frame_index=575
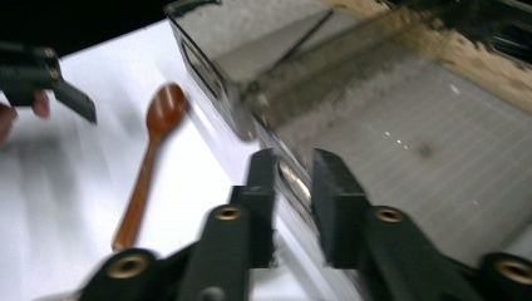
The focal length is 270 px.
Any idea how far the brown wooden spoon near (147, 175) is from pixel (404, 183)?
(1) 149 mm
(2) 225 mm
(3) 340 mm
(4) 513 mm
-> (2)
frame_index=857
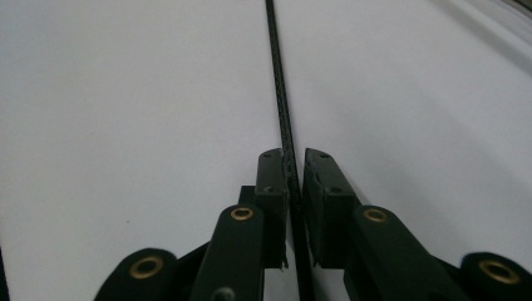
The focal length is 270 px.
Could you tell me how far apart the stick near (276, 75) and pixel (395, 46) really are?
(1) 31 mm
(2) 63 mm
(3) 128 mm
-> (2)
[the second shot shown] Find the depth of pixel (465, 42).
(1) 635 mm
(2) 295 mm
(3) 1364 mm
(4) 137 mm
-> (4)
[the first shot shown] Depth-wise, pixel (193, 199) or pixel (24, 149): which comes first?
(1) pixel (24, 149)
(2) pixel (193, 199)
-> (2)
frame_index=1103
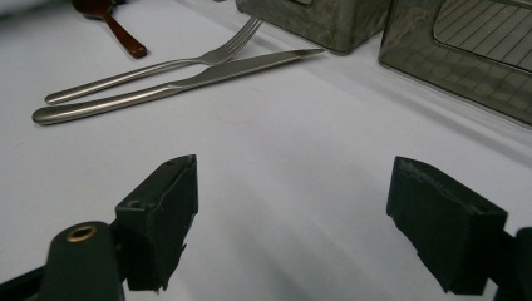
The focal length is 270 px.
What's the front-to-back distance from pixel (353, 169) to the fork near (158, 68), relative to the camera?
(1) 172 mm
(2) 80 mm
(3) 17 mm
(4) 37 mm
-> (2)
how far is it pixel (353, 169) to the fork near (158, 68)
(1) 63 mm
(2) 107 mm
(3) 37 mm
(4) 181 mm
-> (4)
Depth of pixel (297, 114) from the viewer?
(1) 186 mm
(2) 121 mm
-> (1)
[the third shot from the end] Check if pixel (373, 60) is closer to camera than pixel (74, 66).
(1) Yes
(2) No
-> (1)
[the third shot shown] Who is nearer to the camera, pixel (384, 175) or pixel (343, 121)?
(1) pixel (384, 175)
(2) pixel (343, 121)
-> (1)
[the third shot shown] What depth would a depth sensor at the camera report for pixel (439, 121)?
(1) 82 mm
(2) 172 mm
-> (2)
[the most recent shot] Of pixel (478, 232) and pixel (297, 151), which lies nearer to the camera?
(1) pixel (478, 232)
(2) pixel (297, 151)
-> (1)
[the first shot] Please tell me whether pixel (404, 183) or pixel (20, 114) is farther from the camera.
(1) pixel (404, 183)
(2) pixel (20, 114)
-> (2)
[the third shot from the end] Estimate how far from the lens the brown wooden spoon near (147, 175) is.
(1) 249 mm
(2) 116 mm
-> (1)
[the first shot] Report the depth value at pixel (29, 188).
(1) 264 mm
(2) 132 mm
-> (1)
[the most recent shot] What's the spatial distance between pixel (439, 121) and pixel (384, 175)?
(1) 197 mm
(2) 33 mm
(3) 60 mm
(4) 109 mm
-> (3)
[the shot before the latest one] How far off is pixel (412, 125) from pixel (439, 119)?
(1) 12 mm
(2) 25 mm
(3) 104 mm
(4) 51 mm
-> (1)
